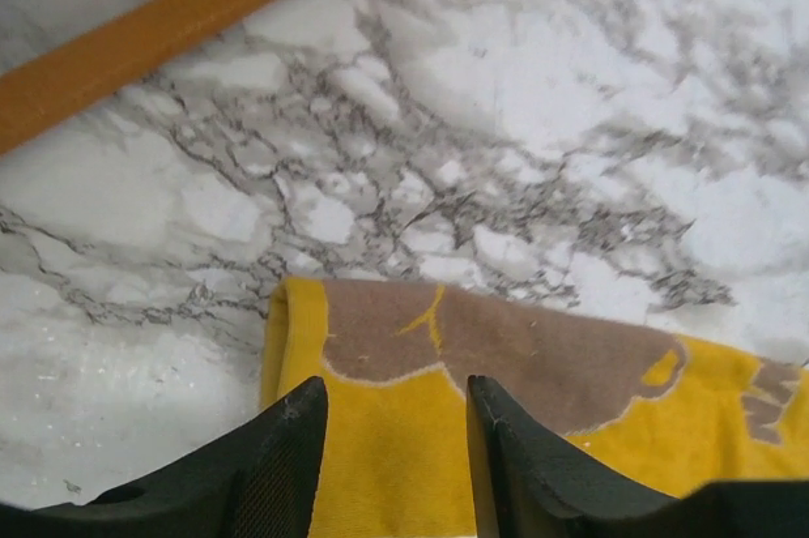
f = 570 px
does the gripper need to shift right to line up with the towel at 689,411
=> Yes
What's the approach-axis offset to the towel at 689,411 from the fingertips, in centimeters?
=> Approximately 7.4 cm
